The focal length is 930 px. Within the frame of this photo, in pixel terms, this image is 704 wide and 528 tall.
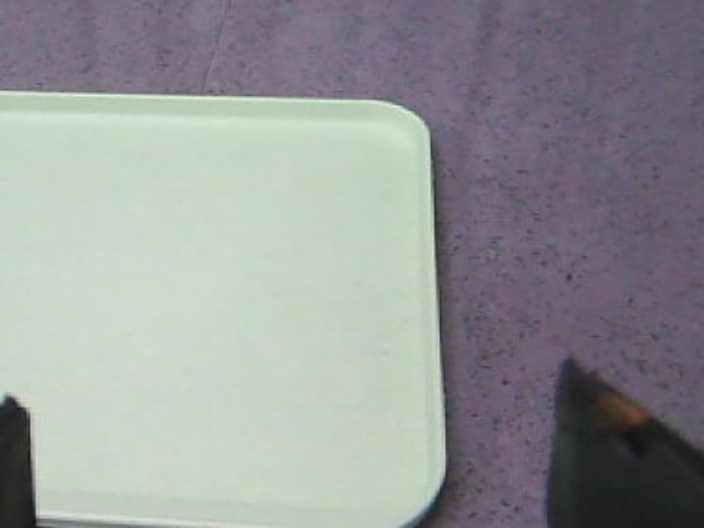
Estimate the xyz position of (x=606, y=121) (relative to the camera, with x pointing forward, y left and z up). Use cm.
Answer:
(50.4, -13.4, 7.6)

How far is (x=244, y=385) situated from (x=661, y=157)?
0.25 metres

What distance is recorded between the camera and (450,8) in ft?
1.98

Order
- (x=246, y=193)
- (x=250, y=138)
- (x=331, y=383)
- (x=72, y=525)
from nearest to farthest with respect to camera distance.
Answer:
(x=72, y=525), (x=331, y=383), (x=246, y=193), (x=250, y=138)

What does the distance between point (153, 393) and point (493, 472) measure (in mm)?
127

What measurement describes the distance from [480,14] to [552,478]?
518mm

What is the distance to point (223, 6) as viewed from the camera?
0.61 meters

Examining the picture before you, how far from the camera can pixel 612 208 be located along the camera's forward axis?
447 millimetres

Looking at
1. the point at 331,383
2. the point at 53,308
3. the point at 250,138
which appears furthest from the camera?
the point at 250,138

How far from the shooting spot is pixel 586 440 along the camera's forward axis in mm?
106

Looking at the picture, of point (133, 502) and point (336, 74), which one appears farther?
point (336, 74)

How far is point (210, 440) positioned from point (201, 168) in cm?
16.7

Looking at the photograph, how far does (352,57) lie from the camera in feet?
1.82

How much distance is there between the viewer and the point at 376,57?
55.6cm

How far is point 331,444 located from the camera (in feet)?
1.11

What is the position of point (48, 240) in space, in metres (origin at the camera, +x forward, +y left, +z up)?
(0.415, 0.139, 0.010)

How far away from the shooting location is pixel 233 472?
1.073ft

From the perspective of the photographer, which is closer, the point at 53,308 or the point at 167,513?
the point at 167,513

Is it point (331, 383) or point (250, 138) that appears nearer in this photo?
point (331, 383)

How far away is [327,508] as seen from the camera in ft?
1.04

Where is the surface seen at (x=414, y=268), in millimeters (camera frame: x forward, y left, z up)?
(409, -27, -2)

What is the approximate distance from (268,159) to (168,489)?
198mm

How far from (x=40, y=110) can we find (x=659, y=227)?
1.052 ft
